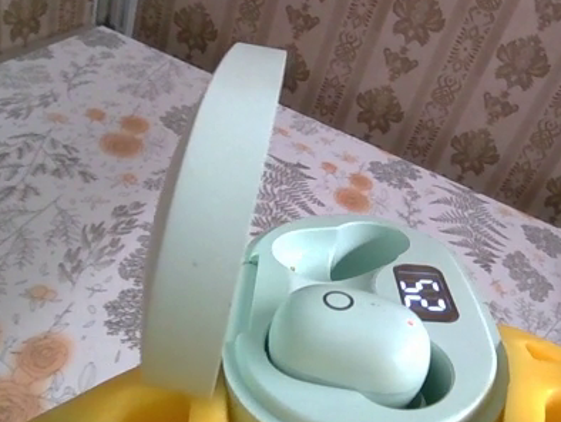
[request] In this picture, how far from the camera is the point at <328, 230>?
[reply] 10.6 cm
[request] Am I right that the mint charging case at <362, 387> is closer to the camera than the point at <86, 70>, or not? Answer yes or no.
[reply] yes
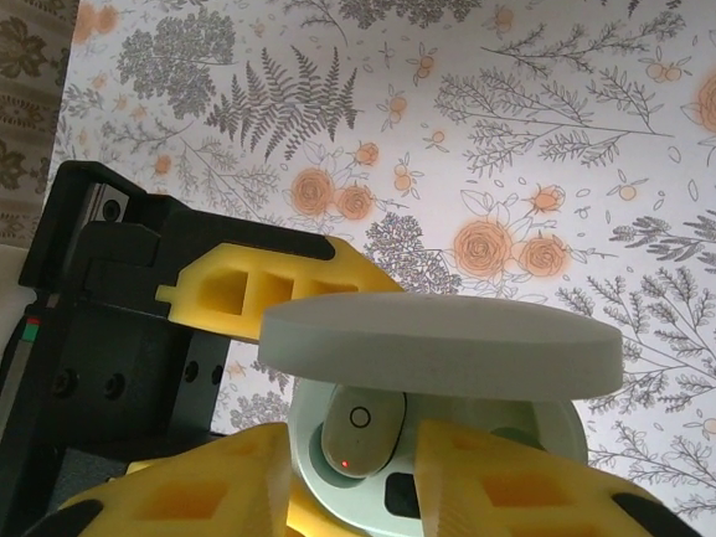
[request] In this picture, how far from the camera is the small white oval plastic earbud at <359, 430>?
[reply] 9.4 cm
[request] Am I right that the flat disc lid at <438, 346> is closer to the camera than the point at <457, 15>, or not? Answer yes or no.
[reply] yes
